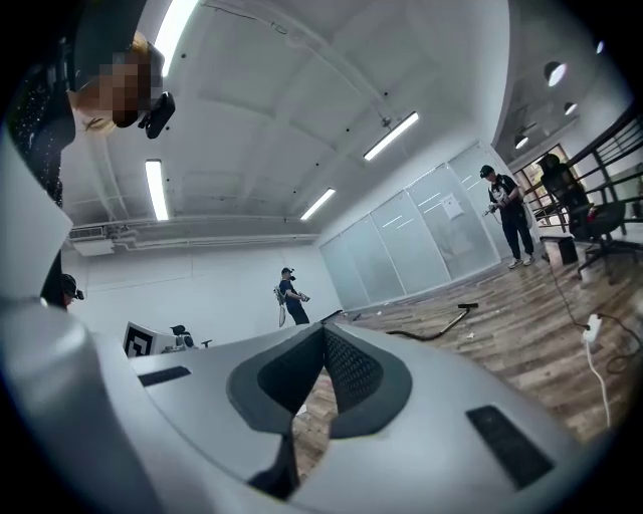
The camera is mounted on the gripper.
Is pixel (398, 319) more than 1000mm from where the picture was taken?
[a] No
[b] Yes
b
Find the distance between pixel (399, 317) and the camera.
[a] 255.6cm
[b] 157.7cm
a
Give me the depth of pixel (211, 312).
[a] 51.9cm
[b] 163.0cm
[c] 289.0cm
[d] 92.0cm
c
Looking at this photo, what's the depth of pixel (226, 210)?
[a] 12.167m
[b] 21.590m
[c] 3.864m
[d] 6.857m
c
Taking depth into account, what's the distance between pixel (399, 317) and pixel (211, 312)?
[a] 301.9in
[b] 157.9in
b
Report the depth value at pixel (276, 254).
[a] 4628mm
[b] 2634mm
a
